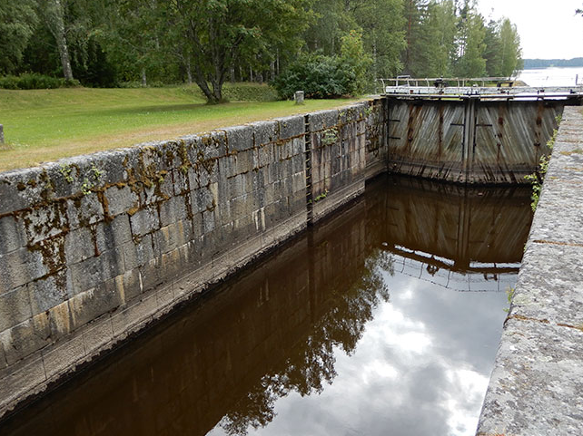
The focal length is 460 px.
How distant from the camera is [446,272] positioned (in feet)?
34.8

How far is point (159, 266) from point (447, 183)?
12.6 meters

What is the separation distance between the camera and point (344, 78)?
759 inches

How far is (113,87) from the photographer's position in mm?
27782

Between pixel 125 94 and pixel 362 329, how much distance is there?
20696 millimetres

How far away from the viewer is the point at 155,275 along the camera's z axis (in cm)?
753

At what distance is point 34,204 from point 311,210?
7726 mm

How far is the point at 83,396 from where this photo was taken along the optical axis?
20.0ft

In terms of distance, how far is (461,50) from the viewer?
54305 mm

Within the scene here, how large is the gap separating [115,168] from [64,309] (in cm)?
204

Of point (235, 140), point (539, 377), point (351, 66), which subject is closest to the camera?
point (539, 377)

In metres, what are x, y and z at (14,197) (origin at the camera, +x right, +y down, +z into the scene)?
(-3.15, -0.24, 5.39)

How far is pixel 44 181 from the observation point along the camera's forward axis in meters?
5.71

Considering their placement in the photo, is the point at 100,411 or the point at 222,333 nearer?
the point at 100,411

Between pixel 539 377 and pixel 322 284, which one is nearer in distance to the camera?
pixel 539 377

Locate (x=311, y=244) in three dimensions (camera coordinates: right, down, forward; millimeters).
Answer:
(518, 659, 11596)

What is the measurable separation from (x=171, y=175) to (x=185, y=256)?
1.46 metres

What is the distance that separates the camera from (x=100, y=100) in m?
22.2

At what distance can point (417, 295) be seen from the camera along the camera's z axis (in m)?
9.39

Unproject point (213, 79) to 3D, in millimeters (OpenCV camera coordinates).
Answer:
(-3274, -5881, 19652)

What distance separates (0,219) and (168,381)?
10.0 feet

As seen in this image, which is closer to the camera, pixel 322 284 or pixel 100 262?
pixel 100 262

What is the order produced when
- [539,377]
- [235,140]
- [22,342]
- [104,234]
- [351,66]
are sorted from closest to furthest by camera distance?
1. [539,377]
2. [22,342]
3. [104,234]
4. [235,140]
5. [351,66]
